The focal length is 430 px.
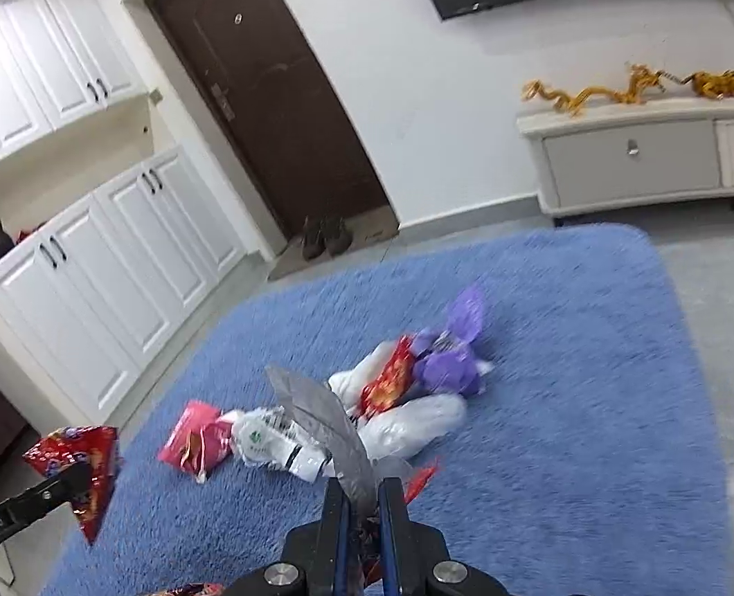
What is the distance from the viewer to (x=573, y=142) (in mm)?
1108

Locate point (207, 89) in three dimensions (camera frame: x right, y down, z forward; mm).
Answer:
(-940, -1317, 2256)

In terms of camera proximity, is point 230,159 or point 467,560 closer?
point 467,560

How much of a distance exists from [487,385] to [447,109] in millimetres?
1413

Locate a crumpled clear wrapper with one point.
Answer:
[326, 427]

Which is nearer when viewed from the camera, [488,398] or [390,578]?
[390,578]

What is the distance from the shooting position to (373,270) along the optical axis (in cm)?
53.4

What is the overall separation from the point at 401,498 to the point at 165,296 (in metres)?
2.145

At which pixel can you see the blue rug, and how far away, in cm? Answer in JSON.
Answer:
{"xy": [577, 455], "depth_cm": 21.0}

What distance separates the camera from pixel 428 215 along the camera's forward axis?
1.748 metres

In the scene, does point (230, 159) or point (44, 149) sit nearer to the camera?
point (44, 149)

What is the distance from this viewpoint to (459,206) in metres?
1.678

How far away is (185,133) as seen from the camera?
2.211 m

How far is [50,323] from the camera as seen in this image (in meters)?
1.386

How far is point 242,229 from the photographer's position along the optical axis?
99.51 inches

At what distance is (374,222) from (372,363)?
200.2cm

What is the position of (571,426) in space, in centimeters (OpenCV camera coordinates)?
(12.5, 7.3, 22.9)

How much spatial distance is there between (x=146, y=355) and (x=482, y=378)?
1892 millimetres

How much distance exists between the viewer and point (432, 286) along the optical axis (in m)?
0.439
